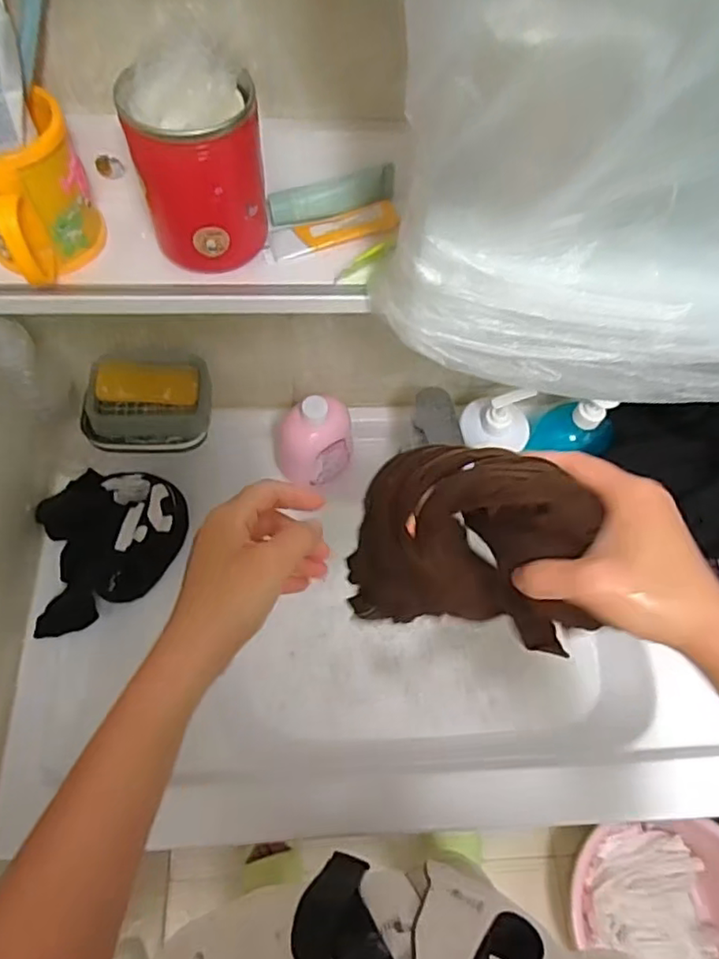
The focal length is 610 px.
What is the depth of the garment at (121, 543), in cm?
67.5
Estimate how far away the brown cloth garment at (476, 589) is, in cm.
41.8
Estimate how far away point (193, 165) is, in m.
0.376
